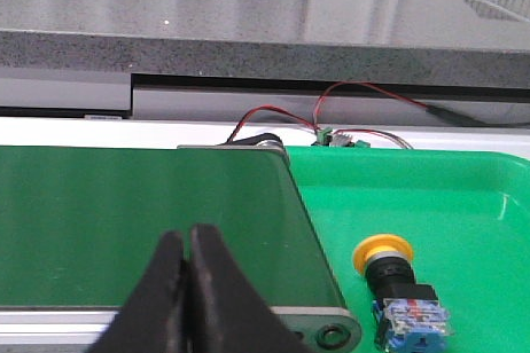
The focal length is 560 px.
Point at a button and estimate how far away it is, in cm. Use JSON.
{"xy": [399, 297], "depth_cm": 32.6}
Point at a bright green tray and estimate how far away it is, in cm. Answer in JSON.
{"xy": [485, 202], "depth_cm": 47.0}
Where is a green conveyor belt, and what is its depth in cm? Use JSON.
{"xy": [51, 213], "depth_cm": 31.8}
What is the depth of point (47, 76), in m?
0.556
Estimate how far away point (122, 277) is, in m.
0.276
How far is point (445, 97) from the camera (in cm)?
58.9
